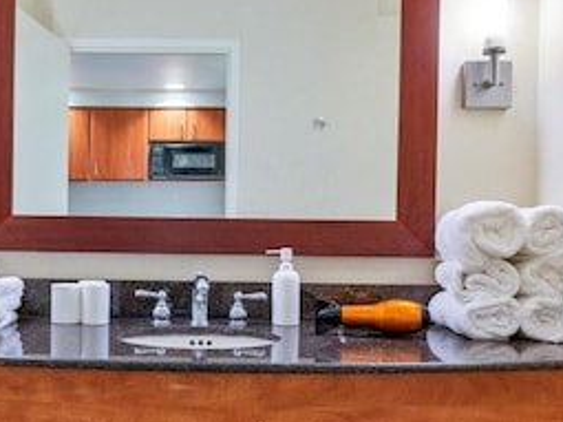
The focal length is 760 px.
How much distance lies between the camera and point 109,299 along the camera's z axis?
1.99m

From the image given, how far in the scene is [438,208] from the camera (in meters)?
2.16

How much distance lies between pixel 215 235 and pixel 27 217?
52 centimetres

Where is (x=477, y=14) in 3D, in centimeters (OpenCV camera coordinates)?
(53, -54, 218)

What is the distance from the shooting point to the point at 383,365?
154 centimetres

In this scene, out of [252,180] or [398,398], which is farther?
[252,180]

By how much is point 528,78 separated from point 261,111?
742 mm

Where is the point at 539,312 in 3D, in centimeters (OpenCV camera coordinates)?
(60, 24, 186)

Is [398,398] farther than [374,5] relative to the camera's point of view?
No

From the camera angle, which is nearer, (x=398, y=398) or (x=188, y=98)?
(x=398, y=398)

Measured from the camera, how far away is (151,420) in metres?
1.48

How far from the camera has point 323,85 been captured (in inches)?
84.5

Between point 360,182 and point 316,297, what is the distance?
1.12 feet

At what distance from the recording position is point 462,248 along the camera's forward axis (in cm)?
190

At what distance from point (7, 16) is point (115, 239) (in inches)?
27.0

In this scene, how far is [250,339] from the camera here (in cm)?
184

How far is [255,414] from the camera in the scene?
4.92 ft

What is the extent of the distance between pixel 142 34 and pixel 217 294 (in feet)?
2.45

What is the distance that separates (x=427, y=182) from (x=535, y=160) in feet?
0.99

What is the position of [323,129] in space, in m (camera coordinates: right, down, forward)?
(0.11, -0.23, 2.14)

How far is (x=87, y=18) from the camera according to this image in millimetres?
2082
